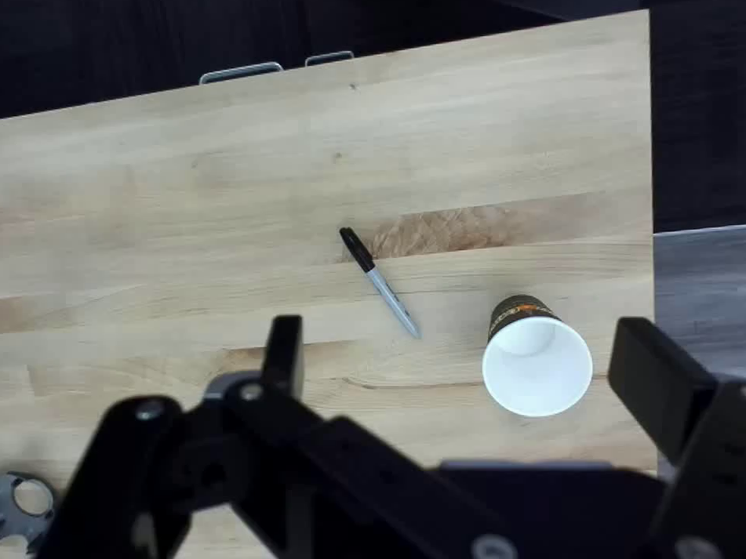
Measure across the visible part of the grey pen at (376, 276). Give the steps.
Physical size ≈ 13.8 cm
Edges: (342, 228), (419, 337)
Apparent size = √((419 − 342)² + (337 − 228)²) = 133 px
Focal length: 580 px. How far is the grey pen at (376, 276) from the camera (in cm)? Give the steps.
Distance = focal length × physical size / apparent size = 580 × 13.8 / 133 = 60.2 cm
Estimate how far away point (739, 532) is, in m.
0.072
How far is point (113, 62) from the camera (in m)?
1.448
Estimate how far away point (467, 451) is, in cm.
62.6
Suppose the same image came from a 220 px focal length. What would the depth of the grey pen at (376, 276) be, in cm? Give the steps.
Distance = focal length × physical size / apparent size = 220 × 13.8 / 133 = 22.8 cm
